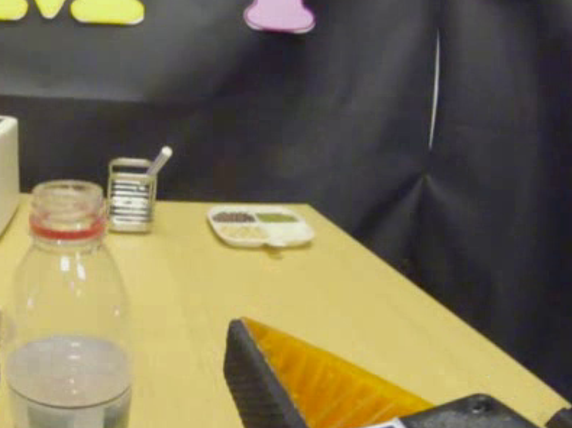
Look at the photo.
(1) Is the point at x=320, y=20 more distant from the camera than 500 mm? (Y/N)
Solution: Y
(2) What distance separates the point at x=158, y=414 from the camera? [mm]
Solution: 311 mm
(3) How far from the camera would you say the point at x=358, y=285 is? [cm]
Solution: 57.0 cm
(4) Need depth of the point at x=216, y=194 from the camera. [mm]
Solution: 956 mm
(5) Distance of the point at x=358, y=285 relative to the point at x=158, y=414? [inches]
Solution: 12.5 in
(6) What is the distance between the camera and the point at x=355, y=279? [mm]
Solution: 583 mm
